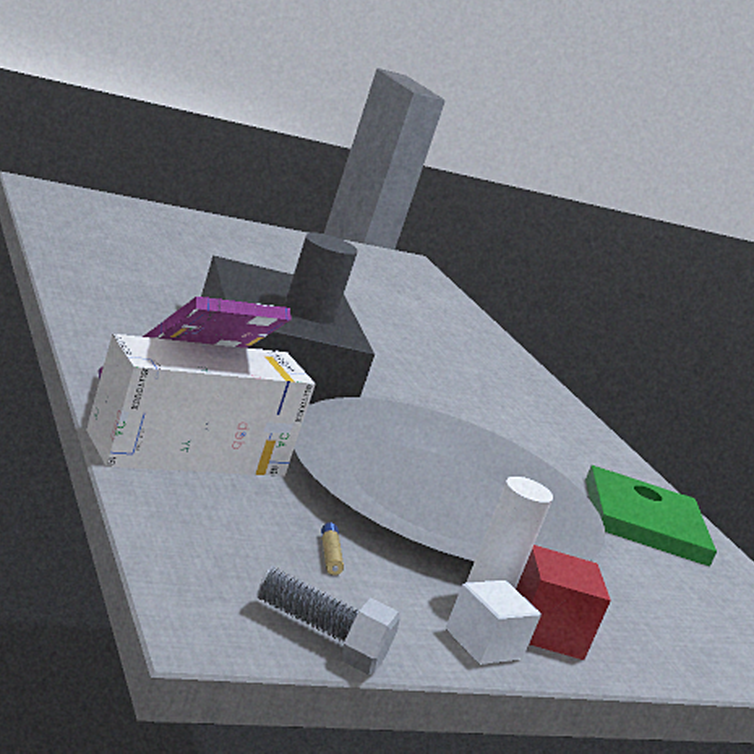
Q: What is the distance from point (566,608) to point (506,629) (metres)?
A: ~0.050 m.
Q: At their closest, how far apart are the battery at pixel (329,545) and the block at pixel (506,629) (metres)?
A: ~0.067 m.
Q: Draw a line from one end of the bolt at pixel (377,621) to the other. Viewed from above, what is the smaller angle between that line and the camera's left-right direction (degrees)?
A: ~20 deg.
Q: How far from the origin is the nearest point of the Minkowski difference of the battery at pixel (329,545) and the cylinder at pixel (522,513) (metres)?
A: ~0.076 m.
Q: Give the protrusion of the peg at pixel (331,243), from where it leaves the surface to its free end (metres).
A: ~0.060 m.
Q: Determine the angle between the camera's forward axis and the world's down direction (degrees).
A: ~70 deg.
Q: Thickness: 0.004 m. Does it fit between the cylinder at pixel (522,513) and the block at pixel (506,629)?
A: Yes.
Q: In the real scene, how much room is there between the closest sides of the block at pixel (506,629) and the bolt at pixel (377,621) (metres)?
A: ~0.053 m.
